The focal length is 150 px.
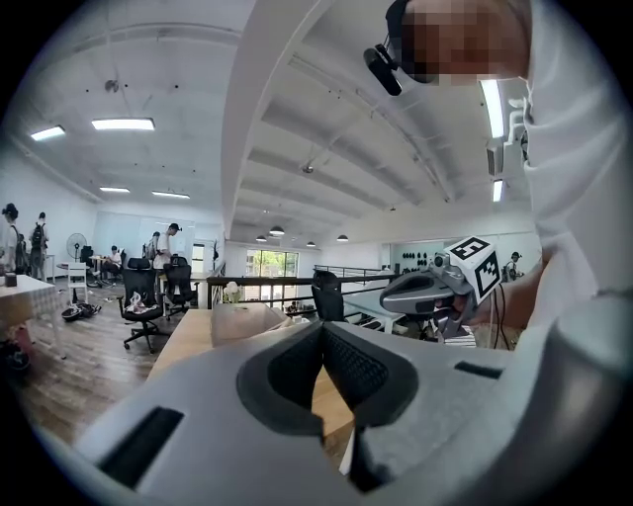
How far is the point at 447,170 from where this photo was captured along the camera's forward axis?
2.687 meters

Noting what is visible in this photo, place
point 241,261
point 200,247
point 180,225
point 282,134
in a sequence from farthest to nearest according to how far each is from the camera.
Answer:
point 241,261 > point 200,247 > point 180,225 > point 282,134

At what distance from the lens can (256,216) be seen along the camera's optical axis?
19.940ft

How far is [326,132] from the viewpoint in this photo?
2493 millimetres

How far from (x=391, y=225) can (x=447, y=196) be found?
99.29 inches

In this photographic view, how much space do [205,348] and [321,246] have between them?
21.960 ft

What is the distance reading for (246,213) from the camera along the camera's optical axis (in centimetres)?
594.6

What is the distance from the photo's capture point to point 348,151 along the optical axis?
9.545 ft

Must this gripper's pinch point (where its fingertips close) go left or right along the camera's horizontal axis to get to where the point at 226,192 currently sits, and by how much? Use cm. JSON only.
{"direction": "left", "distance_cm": 138.0}

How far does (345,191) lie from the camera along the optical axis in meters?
4.754

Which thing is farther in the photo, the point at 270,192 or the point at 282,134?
the point at 270,192

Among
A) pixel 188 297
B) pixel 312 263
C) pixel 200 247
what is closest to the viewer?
pixel 188 297

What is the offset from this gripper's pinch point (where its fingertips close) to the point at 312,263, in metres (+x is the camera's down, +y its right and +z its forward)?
(0.525, -0.299, 6.810)

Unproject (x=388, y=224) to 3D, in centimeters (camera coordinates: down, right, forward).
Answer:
(-113.3, 301.3, 605.2)

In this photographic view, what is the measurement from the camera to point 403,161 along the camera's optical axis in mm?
3057

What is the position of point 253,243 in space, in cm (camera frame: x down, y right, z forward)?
(-32.4, -281.4, 620.4)

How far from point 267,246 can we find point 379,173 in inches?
200.21

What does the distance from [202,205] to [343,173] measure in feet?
17.878

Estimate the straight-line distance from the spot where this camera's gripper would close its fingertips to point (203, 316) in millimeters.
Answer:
1268

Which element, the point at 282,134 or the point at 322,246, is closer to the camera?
the point at 282,134

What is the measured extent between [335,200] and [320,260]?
2.873 metres

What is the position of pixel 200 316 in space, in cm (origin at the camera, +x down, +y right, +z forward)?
(49.6, -88.7, 89.9)

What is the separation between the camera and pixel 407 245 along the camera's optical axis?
20.464 ft

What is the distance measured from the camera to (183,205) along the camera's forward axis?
4636 mm

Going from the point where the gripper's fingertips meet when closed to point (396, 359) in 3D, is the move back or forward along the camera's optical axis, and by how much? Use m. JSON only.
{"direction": "back", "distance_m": 0.055}

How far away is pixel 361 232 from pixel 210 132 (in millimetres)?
6304
